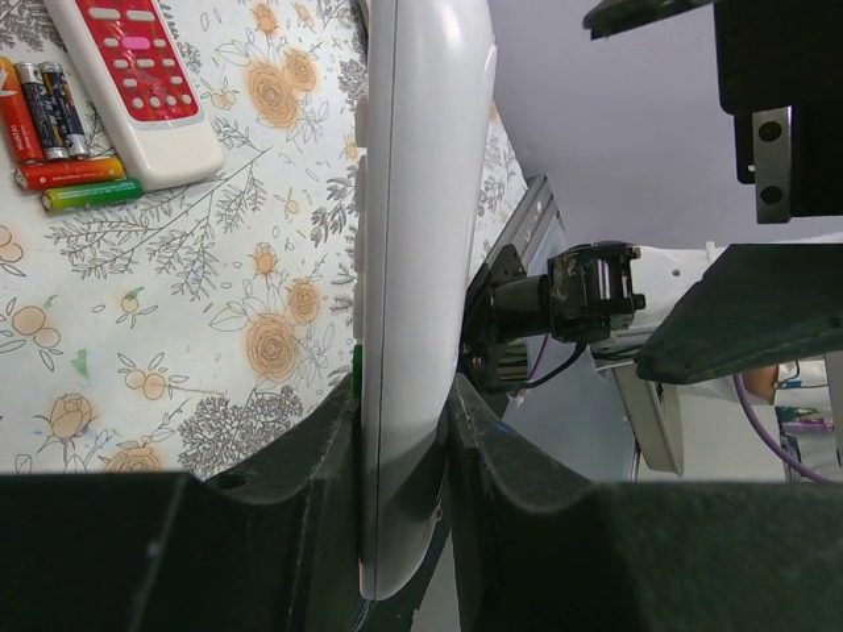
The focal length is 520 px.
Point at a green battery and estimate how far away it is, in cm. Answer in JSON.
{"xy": [71, 198], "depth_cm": 22.7}
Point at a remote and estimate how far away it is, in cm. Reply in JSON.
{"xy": [119, 40], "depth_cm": 24.8}
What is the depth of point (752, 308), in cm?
12.8
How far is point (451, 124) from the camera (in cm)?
7.9
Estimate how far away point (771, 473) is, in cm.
232.1
